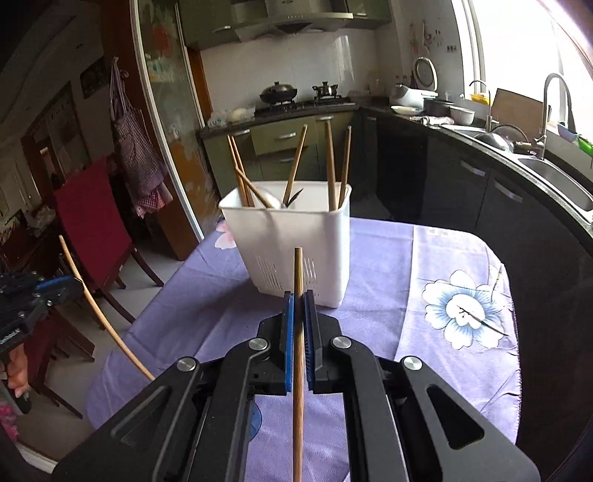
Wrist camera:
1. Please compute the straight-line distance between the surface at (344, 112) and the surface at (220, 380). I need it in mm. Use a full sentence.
Measured in 3D, the distance from the surface at (344, 112) to the surface at (220, 380) is 1842 millimetres.
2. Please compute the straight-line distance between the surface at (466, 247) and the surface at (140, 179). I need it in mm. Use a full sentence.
Measured in 3D, the distance from the surface at (466, 247) to the surface at (140, 179) is 1453 millimetres.
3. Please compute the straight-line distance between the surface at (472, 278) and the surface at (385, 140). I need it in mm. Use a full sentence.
Measured in 3D, the distance from the surface at (472, 278) to the surface at (385, 140) is 1282 millimetres.
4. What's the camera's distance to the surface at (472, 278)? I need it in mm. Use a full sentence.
The distance from the camera to the surface at (472, 278) is 286 millimetres.
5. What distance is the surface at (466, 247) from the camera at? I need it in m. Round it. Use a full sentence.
The camera is separated from the surface at (466, 247) by 0.34 metres.
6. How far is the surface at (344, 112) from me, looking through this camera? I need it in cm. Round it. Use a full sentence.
The distance between the lens and the surface at (344, 112) is 151 centimetres.
